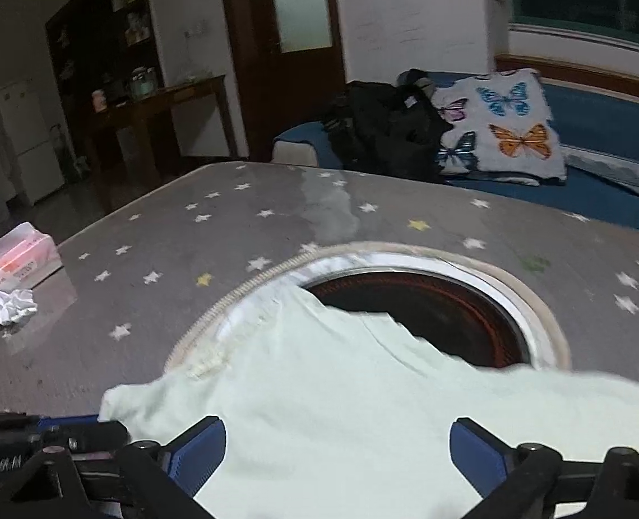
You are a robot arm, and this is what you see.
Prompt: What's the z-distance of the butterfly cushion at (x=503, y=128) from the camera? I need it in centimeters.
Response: approximately 140.2 centimeters

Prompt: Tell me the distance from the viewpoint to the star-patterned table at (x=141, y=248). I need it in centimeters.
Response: approximately 53.8 centimeters

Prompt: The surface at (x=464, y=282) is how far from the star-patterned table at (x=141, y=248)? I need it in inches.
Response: approximately 16.3 inches

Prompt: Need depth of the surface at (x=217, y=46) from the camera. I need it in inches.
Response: approximately 98.8 inches

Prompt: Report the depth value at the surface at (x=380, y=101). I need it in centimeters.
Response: approximately 163.7 centimeters

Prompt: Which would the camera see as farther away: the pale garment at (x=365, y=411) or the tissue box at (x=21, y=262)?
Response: the tissue box

